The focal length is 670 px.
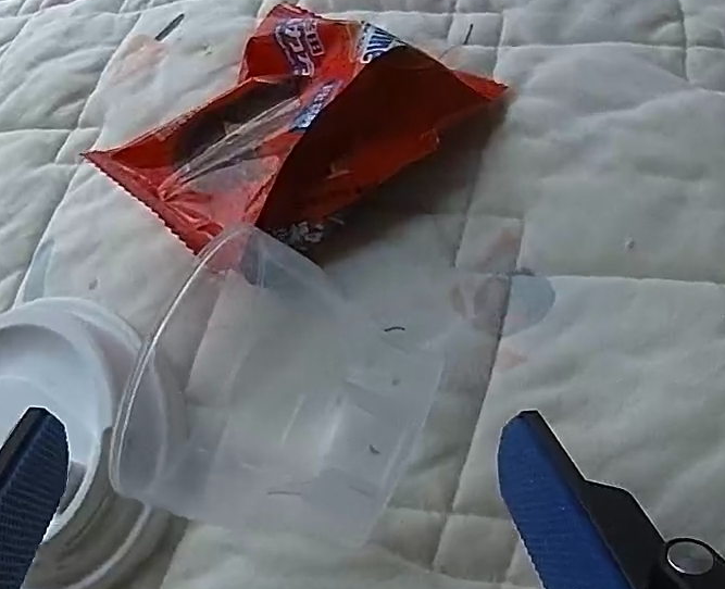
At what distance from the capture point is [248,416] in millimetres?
168

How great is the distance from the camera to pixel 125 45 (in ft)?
0.798

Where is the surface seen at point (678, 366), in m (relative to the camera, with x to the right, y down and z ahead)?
(0.075, 0.018, 0.146)

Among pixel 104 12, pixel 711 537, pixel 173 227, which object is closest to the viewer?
pixel 711 537

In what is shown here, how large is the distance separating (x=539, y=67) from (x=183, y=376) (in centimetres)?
13.7

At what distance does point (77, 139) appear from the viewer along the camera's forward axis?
0.228 m

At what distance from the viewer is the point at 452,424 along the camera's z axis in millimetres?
155

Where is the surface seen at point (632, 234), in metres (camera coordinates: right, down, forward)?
(0.070, -0.014, 0.162)

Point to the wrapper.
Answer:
(278,139)

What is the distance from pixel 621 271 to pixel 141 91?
175 millimetres

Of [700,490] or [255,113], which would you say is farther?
[255,113]

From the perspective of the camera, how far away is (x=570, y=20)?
0.194m

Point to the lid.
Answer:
(17, 400)

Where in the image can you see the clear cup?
(278, 400)

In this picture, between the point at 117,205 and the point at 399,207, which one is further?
the point at 117,205

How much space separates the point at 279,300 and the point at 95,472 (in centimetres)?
6.6

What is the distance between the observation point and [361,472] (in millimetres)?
156

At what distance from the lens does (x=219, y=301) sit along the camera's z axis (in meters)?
0.184

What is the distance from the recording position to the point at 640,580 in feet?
0.237

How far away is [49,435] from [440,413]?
0.090 m
